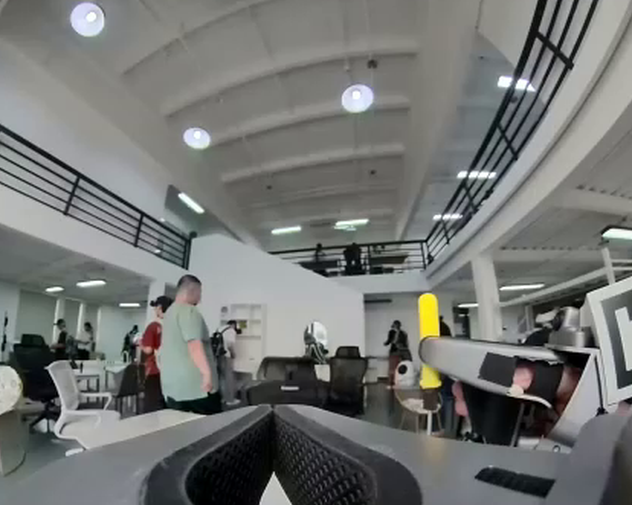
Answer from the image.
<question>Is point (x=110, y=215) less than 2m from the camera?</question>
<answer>no</answer>
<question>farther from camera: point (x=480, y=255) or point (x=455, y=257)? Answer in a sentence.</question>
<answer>The more distant is point (x=455, y=257).</answer>
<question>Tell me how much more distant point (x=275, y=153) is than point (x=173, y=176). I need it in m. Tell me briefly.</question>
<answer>About 1.48m.</answer>
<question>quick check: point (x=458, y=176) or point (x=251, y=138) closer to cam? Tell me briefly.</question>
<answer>point (x=251, y=138)</answer>
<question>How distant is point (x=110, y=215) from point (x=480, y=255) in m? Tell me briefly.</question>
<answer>6.21m or so.</answer>
